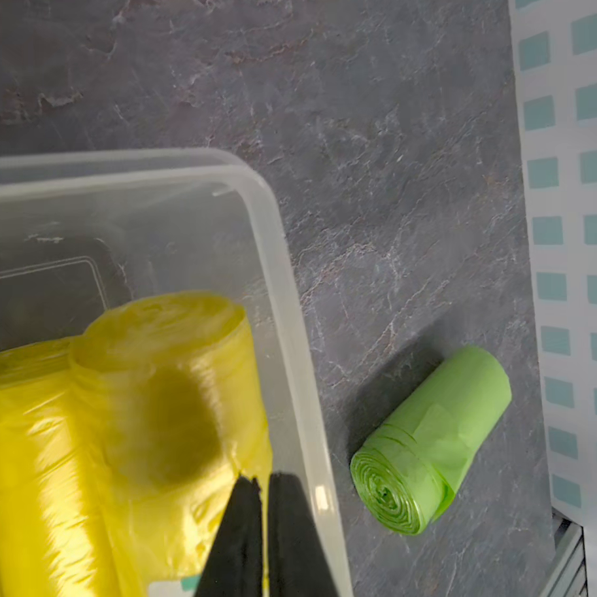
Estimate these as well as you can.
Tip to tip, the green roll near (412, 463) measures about 13 cm.
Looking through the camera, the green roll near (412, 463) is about 25 cm away.
